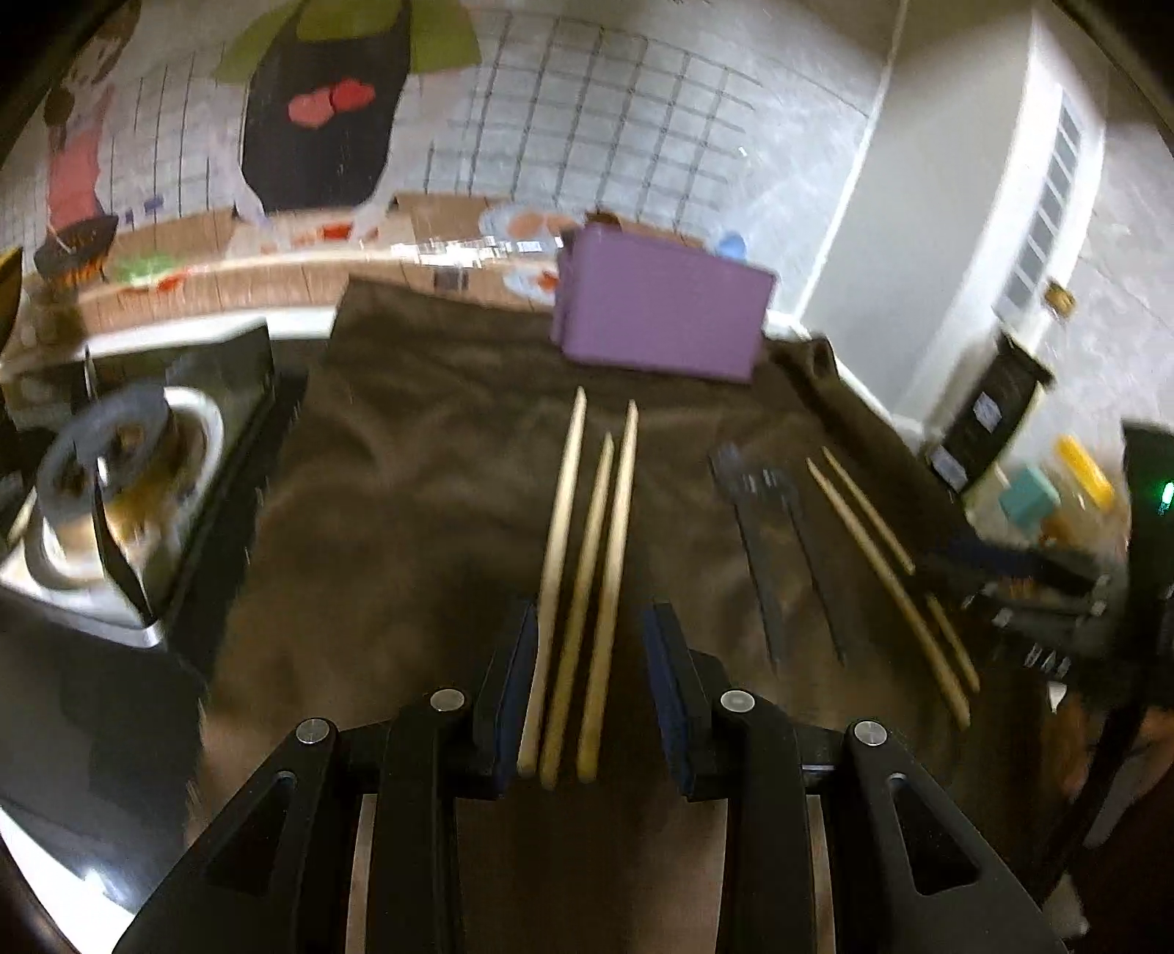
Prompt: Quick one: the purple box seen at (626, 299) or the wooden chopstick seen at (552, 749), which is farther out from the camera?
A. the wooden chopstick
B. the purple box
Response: B

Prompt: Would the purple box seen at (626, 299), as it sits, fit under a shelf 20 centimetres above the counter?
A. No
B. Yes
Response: B

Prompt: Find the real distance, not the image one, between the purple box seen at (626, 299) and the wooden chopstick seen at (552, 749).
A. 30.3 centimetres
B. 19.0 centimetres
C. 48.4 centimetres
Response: A

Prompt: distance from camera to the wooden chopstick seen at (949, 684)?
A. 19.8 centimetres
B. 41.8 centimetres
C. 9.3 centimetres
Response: A

